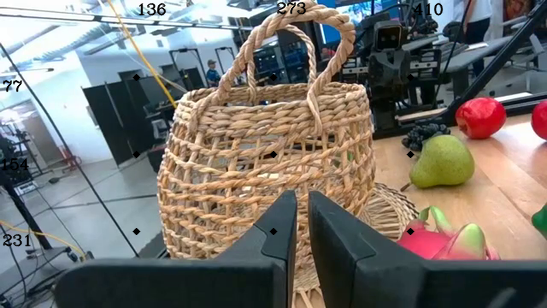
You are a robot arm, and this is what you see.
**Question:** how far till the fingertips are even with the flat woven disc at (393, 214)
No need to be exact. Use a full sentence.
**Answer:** The forward offset of the flat woven disc at (393, 214) from the gripper's fingertips along the tool axis is 24 centimeters.

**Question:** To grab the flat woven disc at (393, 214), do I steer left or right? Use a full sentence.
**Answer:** Horizontally, the flat woven disc at (393, 214) is offset from the gripper to the right.

